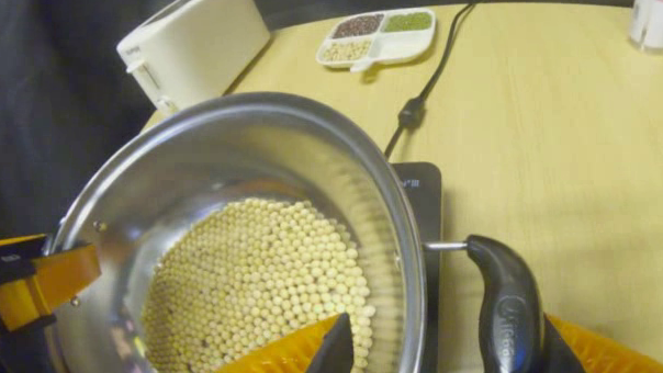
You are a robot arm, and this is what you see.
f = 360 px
Pixel (x=228, y=61) sits 41 cm from the camera.
From where the picture was taken, pixel (x=639, y=136) is about 21 cm away.
Pixel (x=560, y=345) is at a depth of 9 cm.
Relative to the camera, pixel (x=358, y=24) sits at a depth of 40 cm.
